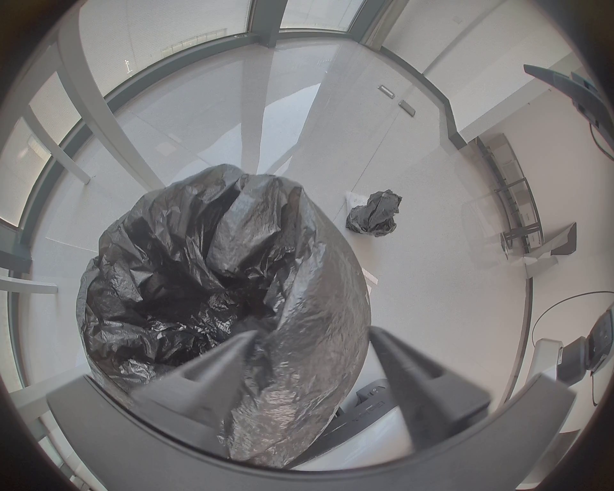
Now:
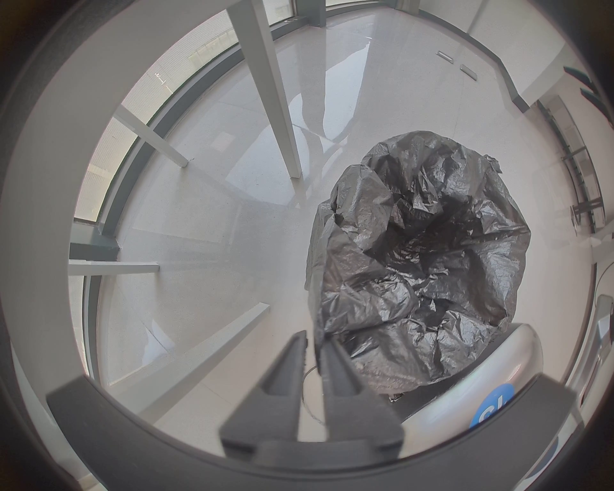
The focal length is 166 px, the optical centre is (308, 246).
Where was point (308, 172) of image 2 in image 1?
hidden
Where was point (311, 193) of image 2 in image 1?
hidden
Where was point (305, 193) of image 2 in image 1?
hidden
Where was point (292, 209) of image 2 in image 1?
hidden
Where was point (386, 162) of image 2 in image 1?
[143, 225]
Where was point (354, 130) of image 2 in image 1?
[248, 161]
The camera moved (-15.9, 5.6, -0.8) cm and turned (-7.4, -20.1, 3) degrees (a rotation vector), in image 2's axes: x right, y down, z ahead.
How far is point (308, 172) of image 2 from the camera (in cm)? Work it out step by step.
In image 1: hidden, so can't triangulate
Estimated depth ~ 38.7 cm
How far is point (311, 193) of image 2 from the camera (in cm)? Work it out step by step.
In image 1: hidden, so can't triangulate
Estimated depth ~ 38.2 cm
